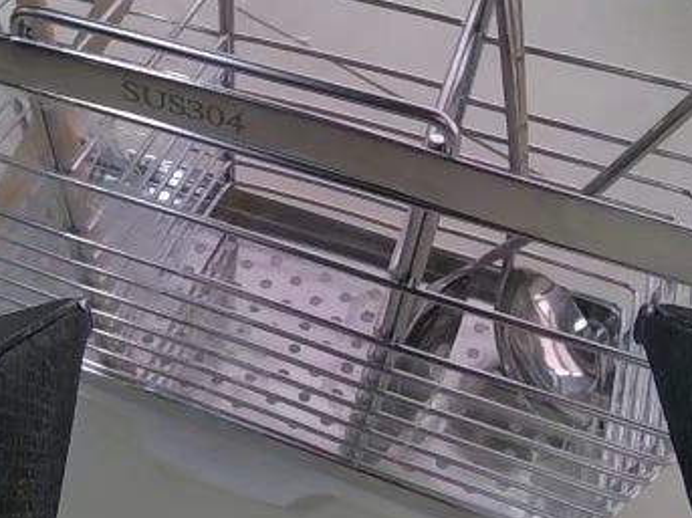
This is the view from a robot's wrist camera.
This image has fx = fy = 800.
Input: 12 in — is point [118, 301] closer than that to the camera? Answer yes or no.
Output: Yes
Input: Is point [15, 85] nearer to the point the photo was taken from than point [378, 502]? Answer yes or no.
Output: Yes
Input: camera distance: point [17, 438] less than point [75, 339]? Answer yes or no.
Output: Yes
Input: What's the z-distance of point [73, 387] from the camera?
Output: About 3.7 in
Input: For this image, is point [331, 130] less than 2.3 in away from the camera? Answer yes or no.
Output: No
